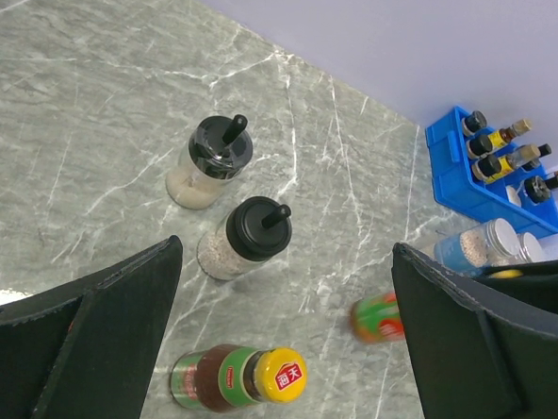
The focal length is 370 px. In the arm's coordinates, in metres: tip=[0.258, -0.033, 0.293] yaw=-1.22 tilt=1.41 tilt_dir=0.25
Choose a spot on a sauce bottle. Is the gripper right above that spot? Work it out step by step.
Sauce bottle: at (224, 377)
Going straight down, the gripper lands at: (136, 338)
Error right in the picture ≈ 0.041 m
Error up in the picture ≈ -0.039 m
Picture right, in the arm's axes = (cos(yaw), sin(yaw)) = (cos(-1.22), sin(-1.22)) = (0.344, -0.939)
Picture up, in the arm's axes = (-sin(yaw), cos(yaw)) = (0.939, 0.344)
Move = error right × picture right + error up × picture up = 0.041 × (0.344, -0.939) + (-0.039) × (0.939, 0.344) = (-0.023, -0.052) m
Target = tip + move = (0.258, -0.033) + (-0.023, -0.052) = (0.235, -0.085) m
Length of the move = √((-0.023)² + (-0.052)²) = 0.057 m
Lined up (within 0.02 m)? 0.057 ≥ 0.02, so no
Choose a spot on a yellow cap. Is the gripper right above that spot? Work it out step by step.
Yellow cap: at (281, 373)
Going straight down, the gripper lands at: (136, 338)
Error right in the picture ≈ 0.055 m
Error up in the picture ≈ -0.038 m
Picture right, in the arm's axes = (cos(yaw), sin(yaw)) = (cos(-1.22), sin(-1.22)) = (0.344, -0.939)
Picture up, in the arm's axes = (-sin(yaw), cos(yaw)) = (0.939, 0.344)
Move = error right × picture right + error up × picture up = 0.055 × (0.344, -0.939) + (-0.038) × (0.939, 0.344) = (-0.017, -0.065) m
Target = tip + move = (0.258, -0.033) + (-0.017, -0.065) = (0.241, -0.098) m
Length of the move = √((-0.017)² + (-0.065)²) = 0.067 m
Lined up (within 0.02 m)? 0.067 ≥ 0.02, so no
